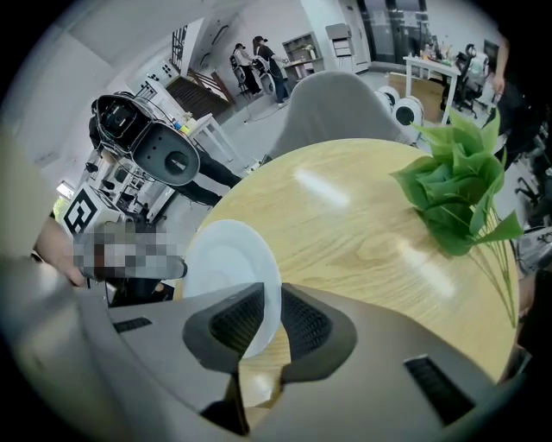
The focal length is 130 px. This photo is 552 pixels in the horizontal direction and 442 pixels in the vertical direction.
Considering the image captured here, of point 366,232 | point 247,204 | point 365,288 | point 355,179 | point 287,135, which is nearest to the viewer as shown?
point 365,288

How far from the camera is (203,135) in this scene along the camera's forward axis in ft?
8.24

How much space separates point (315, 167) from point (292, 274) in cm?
16.7

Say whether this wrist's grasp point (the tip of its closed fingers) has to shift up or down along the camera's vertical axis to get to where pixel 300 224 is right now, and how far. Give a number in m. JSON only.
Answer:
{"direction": "up", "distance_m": 0.046}

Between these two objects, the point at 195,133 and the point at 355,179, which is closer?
the point at 355,179

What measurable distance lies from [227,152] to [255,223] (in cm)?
237.3

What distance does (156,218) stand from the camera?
219.6cm

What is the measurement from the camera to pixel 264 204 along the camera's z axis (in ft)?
0.70

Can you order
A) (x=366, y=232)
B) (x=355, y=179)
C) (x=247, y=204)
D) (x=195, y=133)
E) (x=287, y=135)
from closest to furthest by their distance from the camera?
(x=366, y=232) → (x=355, y=179) → (x=247, y=204) → (x=287, y=135) → (x=195, y=133)

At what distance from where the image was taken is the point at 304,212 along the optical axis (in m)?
0.17

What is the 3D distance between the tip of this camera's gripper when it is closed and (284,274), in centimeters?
4.9

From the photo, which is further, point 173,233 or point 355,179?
point 173,233

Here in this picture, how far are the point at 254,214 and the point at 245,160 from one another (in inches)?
70.77

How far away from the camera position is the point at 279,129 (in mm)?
1824

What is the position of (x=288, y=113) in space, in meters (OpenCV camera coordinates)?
(0.057, -0.405, 0.413)

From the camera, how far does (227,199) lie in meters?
0.26

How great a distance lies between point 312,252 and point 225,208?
187mm

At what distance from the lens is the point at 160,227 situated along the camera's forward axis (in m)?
2.07

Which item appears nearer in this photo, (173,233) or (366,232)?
(366,232)

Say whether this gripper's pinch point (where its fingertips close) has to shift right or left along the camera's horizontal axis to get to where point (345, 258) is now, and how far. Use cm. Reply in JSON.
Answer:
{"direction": "right", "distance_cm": 8.6}

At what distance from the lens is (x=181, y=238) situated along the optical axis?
1.58 meters

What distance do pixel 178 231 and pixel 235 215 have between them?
200.8 cm

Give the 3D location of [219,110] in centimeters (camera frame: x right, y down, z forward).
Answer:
(-186.1, -376.5, 353.2)

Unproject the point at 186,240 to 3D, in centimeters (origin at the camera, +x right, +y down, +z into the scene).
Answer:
(-113.5, 26.9, 151.5)

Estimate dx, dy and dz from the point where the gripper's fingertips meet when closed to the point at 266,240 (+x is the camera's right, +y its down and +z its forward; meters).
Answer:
(-0.003, -0.024, 0.074)

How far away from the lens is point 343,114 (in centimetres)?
36.2

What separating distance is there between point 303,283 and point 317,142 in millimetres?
558
